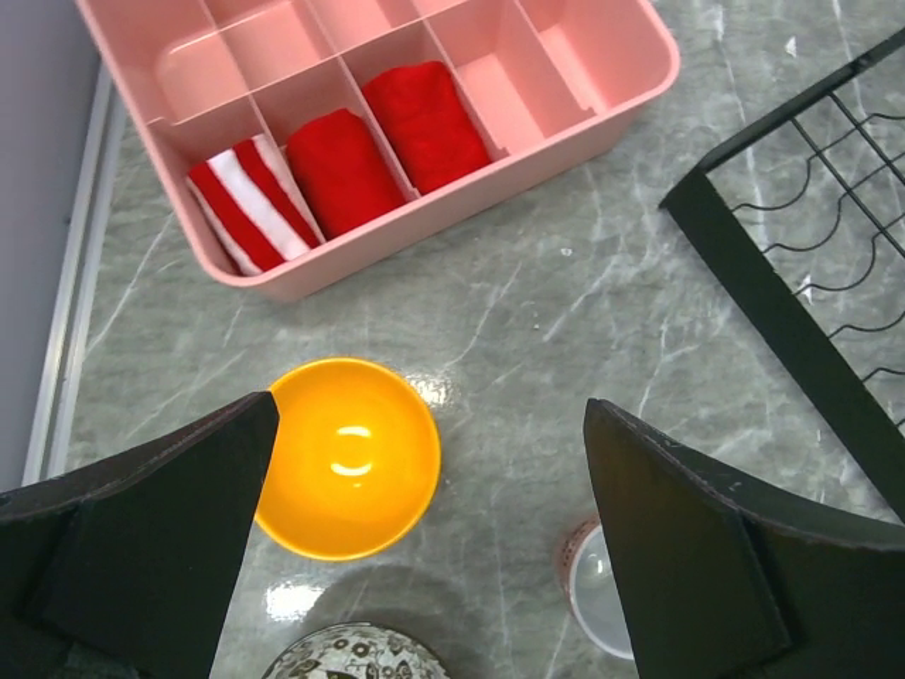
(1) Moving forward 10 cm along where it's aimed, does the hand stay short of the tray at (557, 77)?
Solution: Yes.
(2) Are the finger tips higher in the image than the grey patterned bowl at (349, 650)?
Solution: Yes.
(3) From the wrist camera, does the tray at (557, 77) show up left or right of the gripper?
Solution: right
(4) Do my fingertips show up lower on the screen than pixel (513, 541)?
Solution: No.
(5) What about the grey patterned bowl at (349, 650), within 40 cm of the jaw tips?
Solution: Yes.
